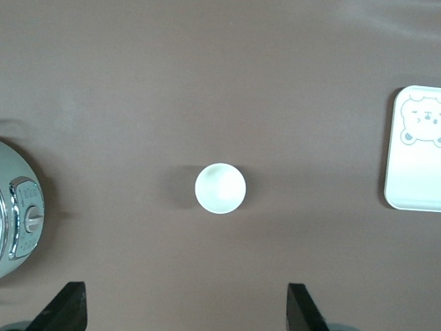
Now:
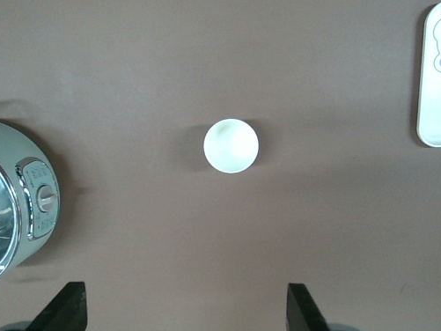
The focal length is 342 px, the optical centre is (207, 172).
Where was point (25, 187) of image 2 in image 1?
[15, 205]
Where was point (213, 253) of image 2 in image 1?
[188, 290]
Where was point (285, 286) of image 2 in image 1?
[255, 330]
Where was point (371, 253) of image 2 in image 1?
[337, 304]
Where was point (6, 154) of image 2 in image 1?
[1, 171]
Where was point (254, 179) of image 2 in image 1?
[236, 221]
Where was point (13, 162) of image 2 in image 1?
[7, 179]
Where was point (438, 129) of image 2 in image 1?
[402, 194]
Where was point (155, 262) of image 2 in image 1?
[130, 295]
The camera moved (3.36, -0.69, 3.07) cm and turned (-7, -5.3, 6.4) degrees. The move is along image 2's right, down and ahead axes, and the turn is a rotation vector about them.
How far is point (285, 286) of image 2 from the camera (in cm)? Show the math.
Match in image 1: (255, 330)
Lens distortion: small
Corrected for the turn = (255, 330) rotated by (7, 5.3, -6.4) degrees = (299, 277)
Disparity in x = 299 - 285 = 14 px
Pixels from centre = 299 - 207 = 92 px
Depth = (focal length * move right - pixels from centre * move ahead) / disparity = (342 * 3.36 - 92 * 3.07) / 14 = (1149.12 - 282.44) / 14 = 866.68 / 14 = 61.9 cm
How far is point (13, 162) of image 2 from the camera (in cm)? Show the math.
Match in image 1: (7, 179)
Lens distortion: small
Corrected for the turn = (7, 179) rotated by (7, 5.3, -6.4) degrees = (47, 157)
Disparity in x = 47 - 13 = 34 px
Pixels from centre = 47 - 207 = -160 px
Depth = (focal length * move right - pixels from centre * move ahead) / disparity = (342 * 3.36 - (-160) * 3.07) / 34 = (1149.12 - (-491.2)) / 34 = 1640.32 / 34 = 48.2 cm
